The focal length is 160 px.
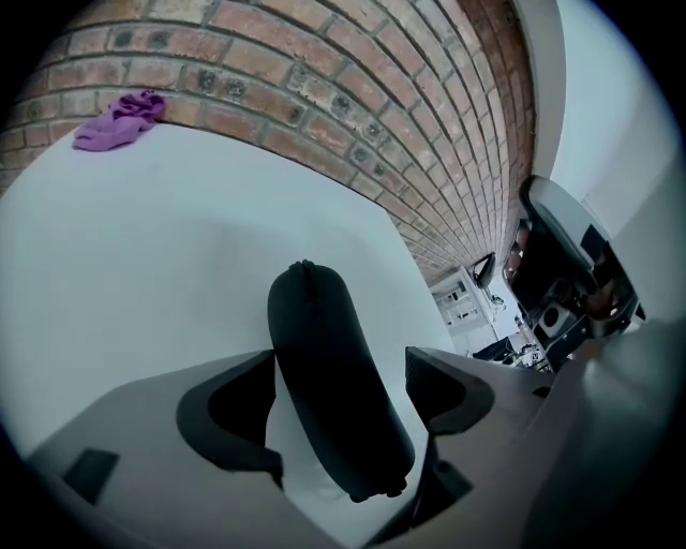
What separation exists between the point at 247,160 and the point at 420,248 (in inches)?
36.39

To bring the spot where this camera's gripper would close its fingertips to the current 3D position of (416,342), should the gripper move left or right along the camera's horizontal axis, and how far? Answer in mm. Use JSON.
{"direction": "right", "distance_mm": 125}

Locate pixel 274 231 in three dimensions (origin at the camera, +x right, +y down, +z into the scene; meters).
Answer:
(-0.086, -0.055, 0.196)

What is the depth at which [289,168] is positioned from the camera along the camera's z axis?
0.294 meters

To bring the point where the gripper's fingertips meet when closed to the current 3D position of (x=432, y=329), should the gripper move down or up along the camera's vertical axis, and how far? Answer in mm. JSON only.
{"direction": "down", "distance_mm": 69}

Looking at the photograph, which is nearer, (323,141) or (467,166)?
(323,141)

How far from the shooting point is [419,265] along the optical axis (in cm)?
114.8

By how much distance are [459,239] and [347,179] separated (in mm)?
966

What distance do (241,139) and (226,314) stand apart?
1.121 ft

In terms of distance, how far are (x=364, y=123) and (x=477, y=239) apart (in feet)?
4.286

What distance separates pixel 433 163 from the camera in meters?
0.406

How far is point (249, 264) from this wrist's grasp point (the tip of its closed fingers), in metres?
0.127

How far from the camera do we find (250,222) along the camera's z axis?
177 millimetres

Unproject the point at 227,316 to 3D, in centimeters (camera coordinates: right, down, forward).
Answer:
(-9.3, 3.5, 11.5)

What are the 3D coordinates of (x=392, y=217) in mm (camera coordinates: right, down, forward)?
(197, -218, 587)

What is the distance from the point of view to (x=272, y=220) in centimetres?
20.2

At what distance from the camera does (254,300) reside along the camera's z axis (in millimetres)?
137

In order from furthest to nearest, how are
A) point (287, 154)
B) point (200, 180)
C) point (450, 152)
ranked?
1. point (450, 152)
2. point (287, 154)
3. point (200, 180)

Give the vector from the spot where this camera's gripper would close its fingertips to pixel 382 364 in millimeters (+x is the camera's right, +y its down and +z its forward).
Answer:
(45, 65, 82)

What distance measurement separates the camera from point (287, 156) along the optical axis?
0.302 metres

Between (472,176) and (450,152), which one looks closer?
(450,152)

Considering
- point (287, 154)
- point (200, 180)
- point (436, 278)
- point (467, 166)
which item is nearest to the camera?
point (200, 180)

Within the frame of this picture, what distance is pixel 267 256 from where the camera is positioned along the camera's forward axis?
17.1cm

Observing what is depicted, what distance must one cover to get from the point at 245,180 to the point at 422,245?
2.946 ft

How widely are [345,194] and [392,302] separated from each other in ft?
0.962

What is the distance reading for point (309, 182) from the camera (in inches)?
12.28

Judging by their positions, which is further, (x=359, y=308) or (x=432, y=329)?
(x=432, y=329)
